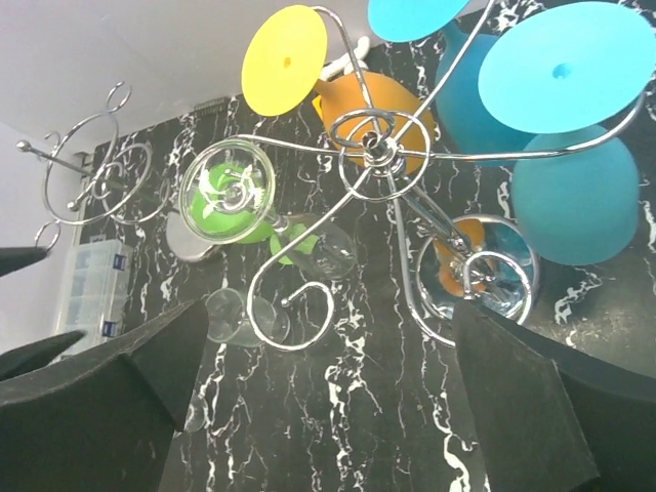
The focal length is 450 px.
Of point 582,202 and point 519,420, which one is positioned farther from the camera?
point 582,202

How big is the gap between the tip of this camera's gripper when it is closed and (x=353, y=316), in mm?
451

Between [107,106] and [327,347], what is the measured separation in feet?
2.070

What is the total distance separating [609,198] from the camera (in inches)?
10.79

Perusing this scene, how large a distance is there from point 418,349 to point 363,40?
478 millimetres

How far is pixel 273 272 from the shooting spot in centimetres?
67.2

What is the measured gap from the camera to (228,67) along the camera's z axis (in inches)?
29.80

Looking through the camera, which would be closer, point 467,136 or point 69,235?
point 467,136

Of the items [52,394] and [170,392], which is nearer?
[52,394]

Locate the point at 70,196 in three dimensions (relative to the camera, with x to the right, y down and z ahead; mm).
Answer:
(-588, -113, 1018)

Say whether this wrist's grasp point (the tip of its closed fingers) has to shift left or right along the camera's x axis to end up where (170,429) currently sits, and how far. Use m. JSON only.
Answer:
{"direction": "left", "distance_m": 0.036}

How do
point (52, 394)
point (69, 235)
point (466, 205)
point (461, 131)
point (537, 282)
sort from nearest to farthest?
point (52, 394) < point (461, 131) < point (537, 282) < point (466, 205) < point (69, 235)

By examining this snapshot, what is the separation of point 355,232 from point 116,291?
449 mm

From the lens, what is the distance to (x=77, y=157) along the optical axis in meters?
1.037

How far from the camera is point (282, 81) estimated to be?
0.994 feet

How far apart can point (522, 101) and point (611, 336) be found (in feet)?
1.165

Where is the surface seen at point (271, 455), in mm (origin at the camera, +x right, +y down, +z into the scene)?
(-75, 280, 589)

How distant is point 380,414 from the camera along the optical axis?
539mm

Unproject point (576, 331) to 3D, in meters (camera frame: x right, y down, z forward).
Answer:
(0.267, 0.092, 0.469)

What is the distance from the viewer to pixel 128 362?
0.094 m

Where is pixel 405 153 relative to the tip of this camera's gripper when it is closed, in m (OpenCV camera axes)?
(0.050, -0.073, 0.108)

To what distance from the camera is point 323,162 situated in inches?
27.01

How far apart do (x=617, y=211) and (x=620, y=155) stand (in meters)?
0.037

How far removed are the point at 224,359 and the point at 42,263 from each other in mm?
547

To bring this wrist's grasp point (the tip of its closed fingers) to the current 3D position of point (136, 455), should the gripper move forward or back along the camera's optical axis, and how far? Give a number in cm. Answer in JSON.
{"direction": "back", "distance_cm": 5.2}

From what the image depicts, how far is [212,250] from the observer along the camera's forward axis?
0.724 meters

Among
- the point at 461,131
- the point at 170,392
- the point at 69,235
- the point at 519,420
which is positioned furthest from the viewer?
the point at 69,235
